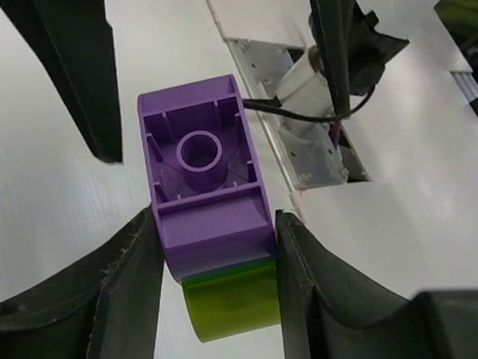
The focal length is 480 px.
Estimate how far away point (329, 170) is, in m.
0.55
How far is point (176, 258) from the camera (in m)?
0.13
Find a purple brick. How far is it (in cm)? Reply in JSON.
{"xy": [208, 197], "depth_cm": 13.3}
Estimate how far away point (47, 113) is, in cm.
39.3
